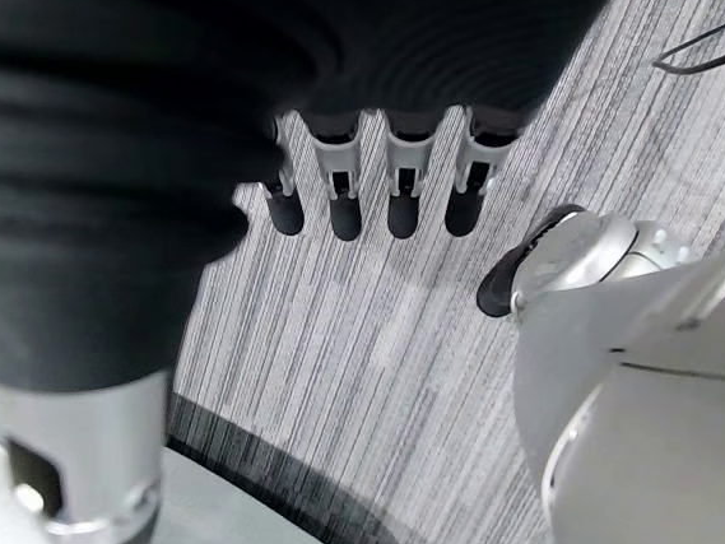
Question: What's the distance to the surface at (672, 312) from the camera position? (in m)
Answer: 0.11

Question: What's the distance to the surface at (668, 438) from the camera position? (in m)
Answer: 0.09

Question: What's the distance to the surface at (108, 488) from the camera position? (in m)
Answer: 0.06

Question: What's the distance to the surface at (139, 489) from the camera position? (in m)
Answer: 0.07

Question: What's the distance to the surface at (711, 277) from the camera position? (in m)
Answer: 0.10

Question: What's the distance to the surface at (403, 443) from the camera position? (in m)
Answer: 0.58

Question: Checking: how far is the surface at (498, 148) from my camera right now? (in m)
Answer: 0.13

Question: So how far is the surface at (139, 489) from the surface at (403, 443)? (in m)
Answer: 0.56

